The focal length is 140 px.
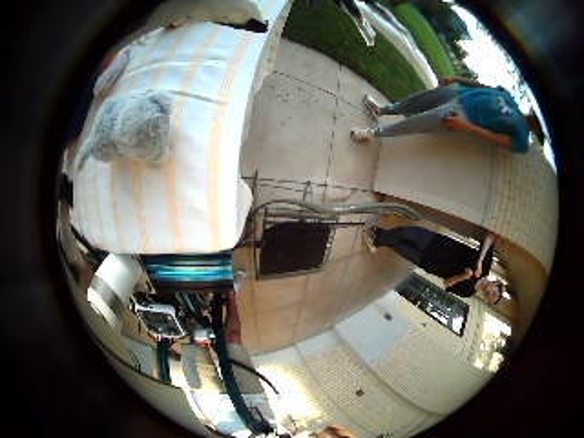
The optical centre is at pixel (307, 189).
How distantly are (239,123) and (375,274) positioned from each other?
2831 mm

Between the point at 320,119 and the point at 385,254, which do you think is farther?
the point at 385,254

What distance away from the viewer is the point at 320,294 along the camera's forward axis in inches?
60.96

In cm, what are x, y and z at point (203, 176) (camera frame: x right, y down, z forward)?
(-14.1, -3.3, 16.1)

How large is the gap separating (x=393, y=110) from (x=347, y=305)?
117.09 inches

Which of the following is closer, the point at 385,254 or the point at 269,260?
the point at 269,260

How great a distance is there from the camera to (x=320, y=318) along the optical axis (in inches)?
69.84

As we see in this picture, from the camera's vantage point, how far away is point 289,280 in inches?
49.23

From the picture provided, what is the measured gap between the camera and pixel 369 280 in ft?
6.899

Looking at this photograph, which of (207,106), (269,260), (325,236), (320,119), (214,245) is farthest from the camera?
(320,119)

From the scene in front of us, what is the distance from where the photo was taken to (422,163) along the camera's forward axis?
0.947 m

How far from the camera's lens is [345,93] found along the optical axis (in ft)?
3.371

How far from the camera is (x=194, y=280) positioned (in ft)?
0.768

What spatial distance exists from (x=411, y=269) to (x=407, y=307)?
1.662 m

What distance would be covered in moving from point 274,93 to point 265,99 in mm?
81

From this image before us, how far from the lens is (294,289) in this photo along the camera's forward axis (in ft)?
4.326

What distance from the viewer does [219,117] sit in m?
0.151

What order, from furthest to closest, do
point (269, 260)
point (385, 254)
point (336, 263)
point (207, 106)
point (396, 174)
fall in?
point (385, 254) → point (336, 263) → point (396, 174) → point (269, 260) → point (207, 106)

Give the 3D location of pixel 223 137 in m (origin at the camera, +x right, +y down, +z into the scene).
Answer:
(-0.113, -0.086, 0.161)

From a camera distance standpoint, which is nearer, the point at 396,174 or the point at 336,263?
the point at 396,174

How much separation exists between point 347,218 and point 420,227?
29.42 inches

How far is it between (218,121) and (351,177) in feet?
4.132

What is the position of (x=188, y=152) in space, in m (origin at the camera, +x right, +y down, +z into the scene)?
(-0.157, -0.065, 0.143)
